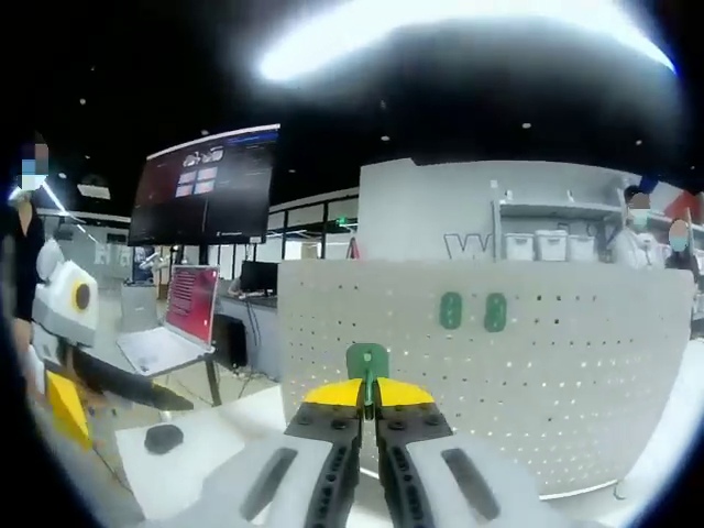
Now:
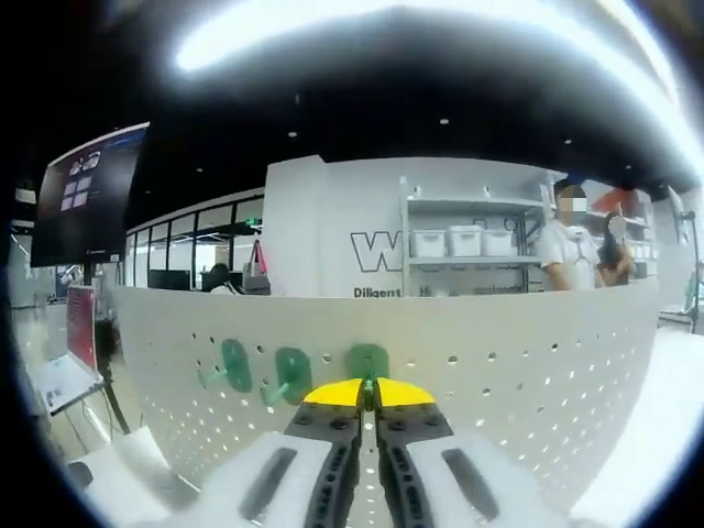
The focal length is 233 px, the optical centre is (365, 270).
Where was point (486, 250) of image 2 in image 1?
[571, 255]
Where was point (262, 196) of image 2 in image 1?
[355, 196]
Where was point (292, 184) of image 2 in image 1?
[386, 185]
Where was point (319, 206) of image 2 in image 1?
[414, 207]
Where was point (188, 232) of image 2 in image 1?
[278, 228]
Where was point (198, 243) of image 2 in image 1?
[286, 239]
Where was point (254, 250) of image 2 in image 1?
[350, 247]
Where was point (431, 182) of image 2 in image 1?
[521, 186]
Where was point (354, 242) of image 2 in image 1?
[447, 243]
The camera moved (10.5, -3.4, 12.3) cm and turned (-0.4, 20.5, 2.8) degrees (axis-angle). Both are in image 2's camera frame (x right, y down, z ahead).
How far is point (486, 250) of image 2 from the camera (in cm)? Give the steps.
Match in image 1: (571, 255)
Lens distortion: too large to triangulate
Estimated depth ≈ 188.1 cm
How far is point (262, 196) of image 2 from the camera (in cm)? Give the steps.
Match in image 1: (355, 196)
Lens distortion: too large to triangulate
Estimated depth ≈ 338.7 cm
